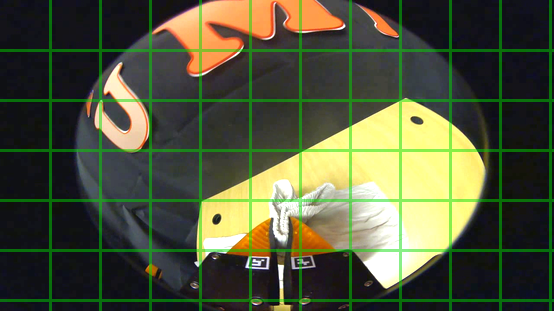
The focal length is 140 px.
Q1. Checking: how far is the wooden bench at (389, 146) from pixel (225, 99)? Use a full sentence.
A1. distance from the wooden bench at (389, 146) to pixel (225, 99) is roughly 400 mm

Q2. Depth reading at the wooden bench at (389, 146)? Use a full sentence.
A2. The wooden bench at (389, 146) sits 246 mm from the camera.

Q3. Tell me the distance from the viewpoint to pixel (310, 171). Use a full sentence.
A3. Seen from the camera, pixel (310, 171) lies at a depth of 335 mm.

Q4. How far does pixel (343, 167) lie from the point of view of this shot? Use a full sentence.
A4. The camera sees pixel (343, 167) at a depth of 288 mm.

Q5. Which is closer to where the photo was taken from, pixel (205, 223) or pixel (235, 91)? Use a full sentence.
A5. Of pixel (235, 91) and pixel (205, 223), the one nearer the lens is pixel (235, 91).

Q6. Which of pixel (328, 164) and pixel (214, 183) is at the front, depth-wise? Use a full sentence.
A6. Pixel (328, 164) and pixel (214, 183) differ in depth, and the closer of them is pixel (328, 164).

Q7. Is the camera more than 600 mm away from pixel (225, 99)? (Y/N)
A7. N

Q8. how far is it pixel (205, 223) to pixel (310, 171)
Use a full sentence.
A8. In the real scene, pixel (205, 223) and pixel (310, 171) are separated by 406 mm, point to point.

